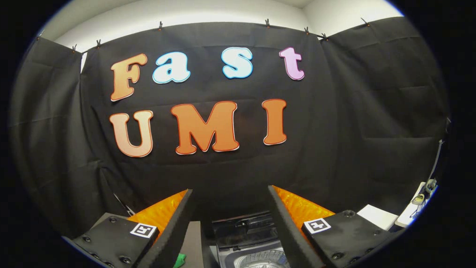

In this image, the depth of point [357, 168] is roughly 0.918 m.
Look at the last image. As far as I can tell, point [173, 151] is 0.894 m from the camera.
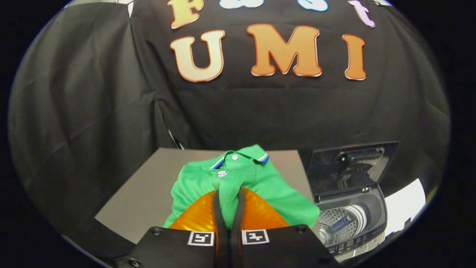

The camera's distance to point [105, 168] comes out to 0.606 m.
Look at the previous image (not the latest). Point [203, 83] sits 0.879 m from the camera.
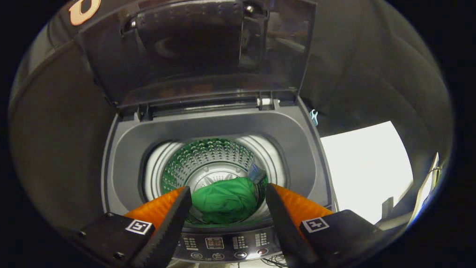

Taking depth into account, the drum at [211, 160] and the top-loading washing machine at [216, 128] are 0.082 m apart.
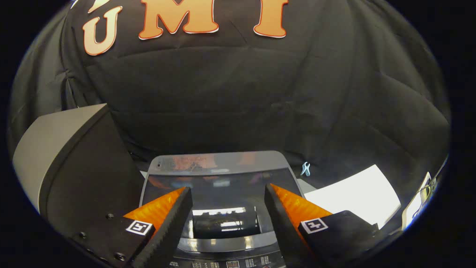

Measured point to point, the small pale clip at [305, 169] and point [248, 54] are 1.089 m apart.
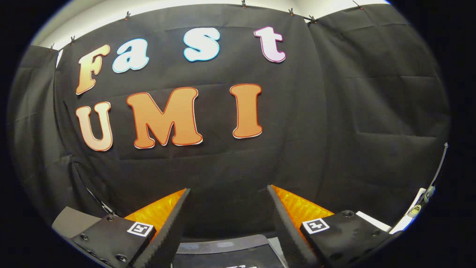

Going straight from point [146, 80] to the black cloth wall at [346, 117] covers 1.240 m.
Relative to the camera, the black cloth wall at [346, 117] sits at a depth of 0.818 m.
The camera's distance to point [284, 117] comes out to 0.883 m.
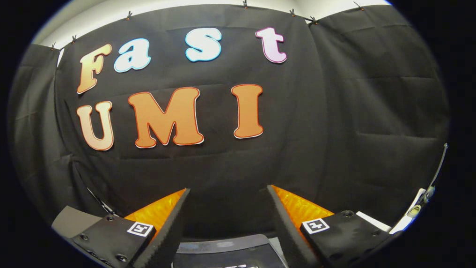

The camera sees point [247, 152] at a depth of 0.871 m.
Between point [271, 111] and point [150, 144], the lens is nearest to point [150, 144].
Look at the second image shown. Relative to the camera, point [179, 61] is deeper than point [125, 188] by 0.505 m.
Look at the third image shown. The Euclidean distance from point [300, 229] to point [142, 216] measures 0.110 m.
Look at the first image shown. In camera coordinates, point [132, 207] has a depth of 0.937 m.
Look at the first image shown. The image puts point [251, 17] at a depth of 0.935 m.
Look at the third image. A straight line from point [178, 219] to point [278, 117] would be 0.246 m long.
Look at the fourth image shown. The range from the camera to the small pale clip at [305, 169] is 1.197 m.
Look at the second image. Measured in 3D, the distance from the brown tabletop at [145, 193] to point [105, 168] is 0.642 m.
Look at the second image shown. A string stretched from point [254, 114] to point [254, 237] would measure 0.861 m.
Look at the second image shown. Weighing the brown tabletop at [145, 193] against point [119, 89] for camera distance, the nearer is the brown tabletop at [145, 193].
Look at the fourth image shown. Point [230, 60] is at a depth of 0.654 m.
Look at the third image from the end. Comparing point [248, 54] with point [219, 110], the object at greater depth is point [219, 110].
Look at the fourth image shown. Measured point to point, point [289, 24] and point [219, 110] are 0.663 m apart.
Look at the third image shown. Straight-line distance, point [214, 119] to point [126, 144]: 0.182 m.
